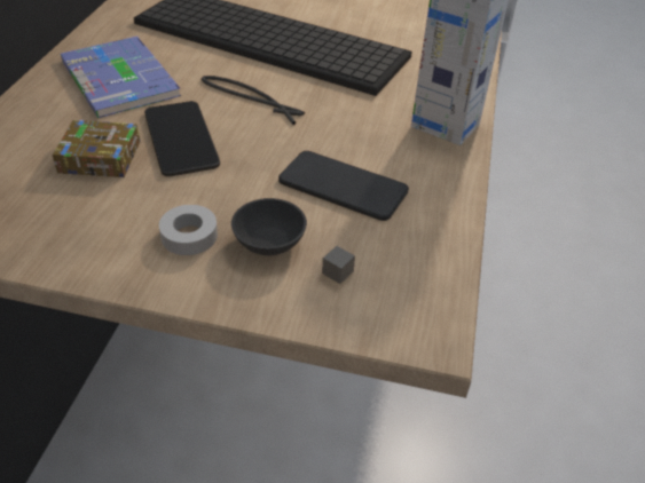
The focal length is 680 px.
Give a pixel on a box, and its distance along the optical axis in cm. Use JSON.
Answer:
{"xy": [96, 149], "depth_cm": 80.2}

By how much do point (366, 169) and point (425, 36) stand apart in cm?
17.6

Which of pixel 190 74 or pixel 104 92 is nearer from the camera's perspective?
pixel 104 92

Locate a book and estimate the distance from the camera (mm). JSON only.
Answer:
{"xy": [119, 76], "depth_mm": 956}

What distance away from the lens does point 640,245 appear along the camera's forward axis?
6.825 ft

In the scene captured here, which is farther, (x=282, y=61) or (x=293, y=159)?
(x=282, y=61)

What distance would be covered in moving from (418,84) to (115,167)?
0.390m

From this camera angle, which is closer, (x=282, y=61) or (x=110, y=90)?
(x=110, y=90)

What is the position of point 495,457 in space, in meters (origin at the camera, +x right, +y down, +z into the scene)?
(0.391, 0.488, 1.549)

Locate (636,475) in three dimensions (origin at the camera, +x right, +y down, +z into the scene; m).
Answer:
(0.698, 0.521, 1.530)

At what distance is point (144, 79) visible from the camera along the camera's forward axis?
95.1 cm

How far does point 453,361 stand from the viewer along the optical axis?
0.632 m

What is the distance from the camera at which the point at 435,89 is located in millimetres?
854

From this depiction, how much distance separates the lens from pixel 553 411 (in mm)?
1642

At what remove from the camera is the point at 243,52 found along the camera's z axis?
1.025m

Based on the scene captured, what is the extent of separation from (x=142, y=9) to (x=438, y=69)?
570 mm

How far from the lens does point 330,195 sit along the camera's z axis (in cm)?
78.7

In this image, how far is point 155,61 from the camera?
989mm

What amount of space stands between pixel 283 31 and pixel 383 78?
7.95 inches
